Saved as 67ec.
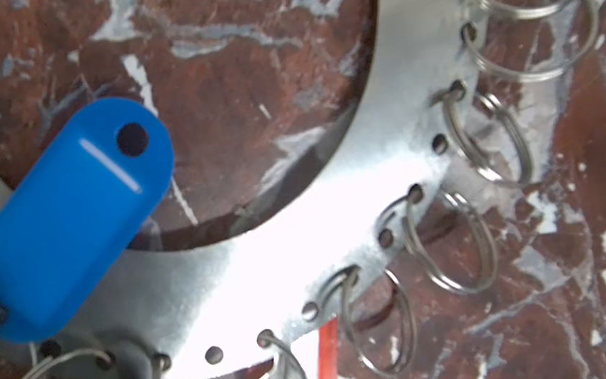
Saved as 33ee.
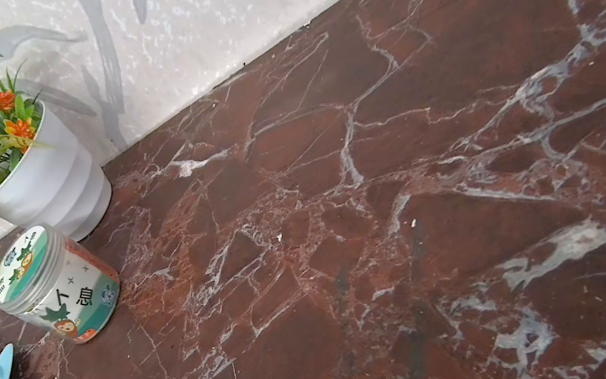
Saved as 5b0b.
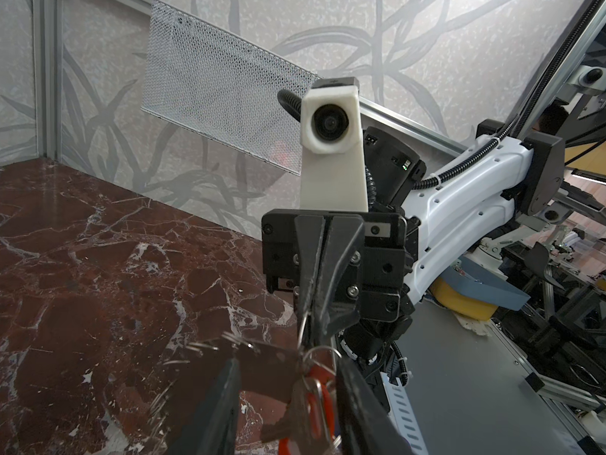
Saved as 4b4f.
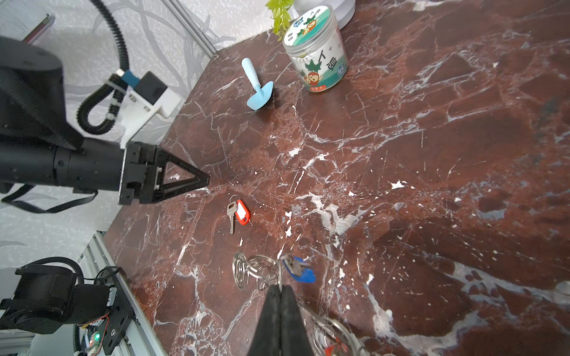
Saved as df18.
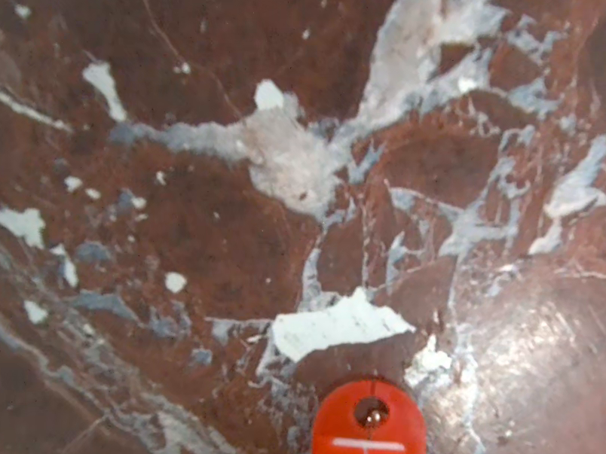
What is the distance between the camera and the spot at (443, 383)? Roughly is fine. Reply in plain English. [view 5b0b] The depth of the spot at (443, 383) is 49 centimeters.
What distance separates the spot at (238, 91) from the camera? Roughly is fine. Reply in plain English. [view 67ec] From where the picture was taken, the spot at (238, 91) is about 10 centimeters away.
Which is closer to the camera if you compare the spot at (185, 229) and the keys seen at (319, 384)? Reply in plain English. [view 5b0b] Of the spot at (185, 229) and the keys seen at (319, 384), the shallower in depth is the keys seen at (319, 384).
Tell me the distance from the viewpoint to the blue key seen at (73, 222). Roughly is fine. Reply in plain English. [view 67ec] The camera is separated from the blue key seen at (73, 222) by 8 centimeters.
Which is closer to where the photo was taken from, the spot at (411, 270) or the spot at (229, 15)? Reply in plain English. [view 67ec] Checking the spot at (411, 270) against the spot at (229, 15), the one with less depth is the spot at (229, 15).
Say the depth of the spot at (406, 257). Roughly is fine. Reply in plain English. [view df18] Seen from the camera, the spot at (406, 257) lies at a depth of 10 centimeters.
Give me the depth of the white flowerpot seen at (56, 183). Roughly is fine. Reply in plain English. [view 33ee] The z-distance from the camera to the white flowerpot seen at (56, 183) is 45 centimeters.
